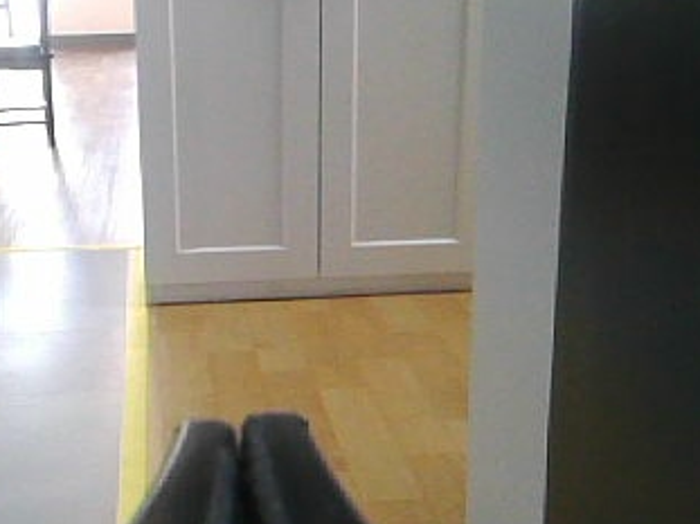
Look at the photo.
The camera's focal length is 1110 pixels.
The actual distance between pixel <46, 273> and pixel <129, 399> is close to 2.8 feet.
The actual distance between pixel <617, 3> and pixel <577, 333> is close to 1.1 feet.
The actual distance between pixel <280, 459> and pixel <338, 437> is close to 6.3 feet.
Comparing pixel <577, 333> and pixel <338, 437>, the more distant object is pixel <338, 437>.
